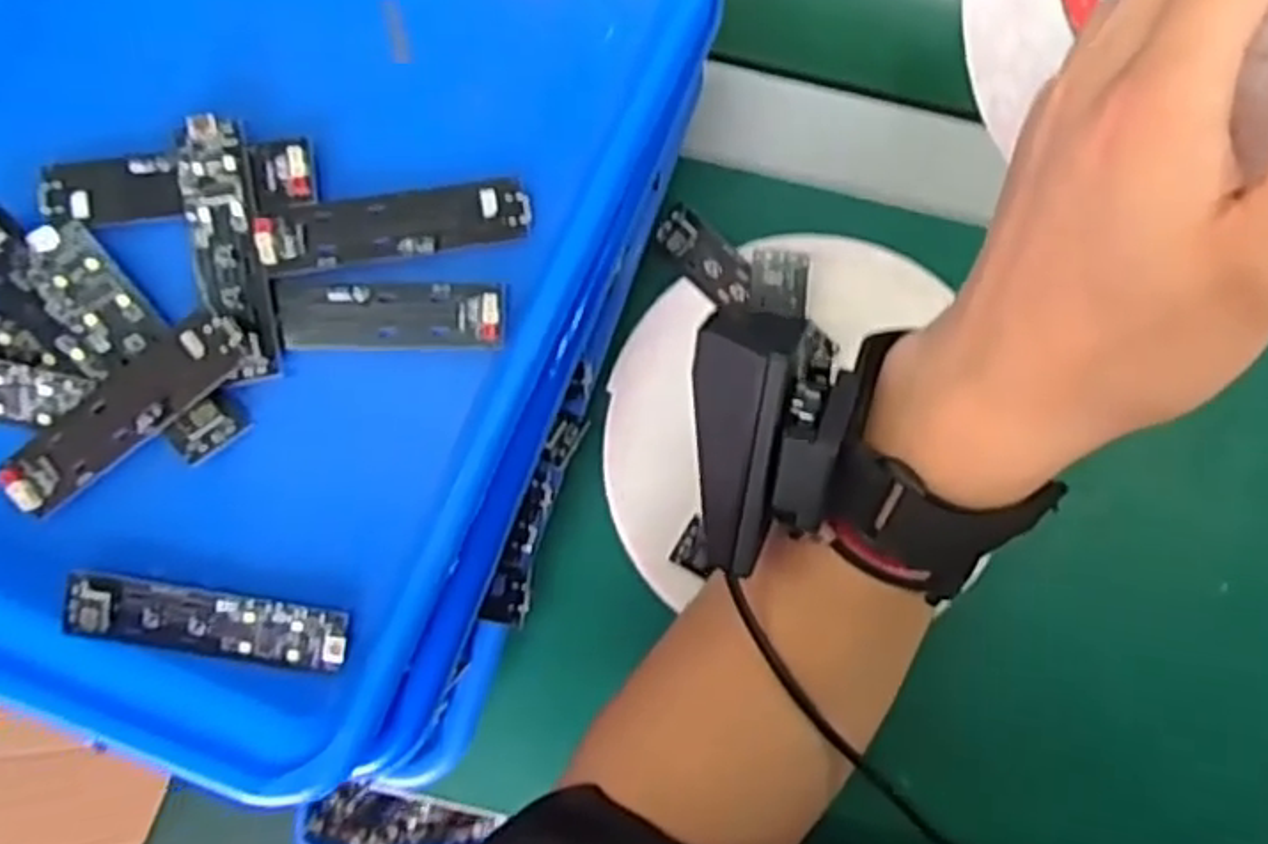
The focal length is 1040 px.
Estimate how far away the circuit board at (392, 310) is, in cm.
36.5
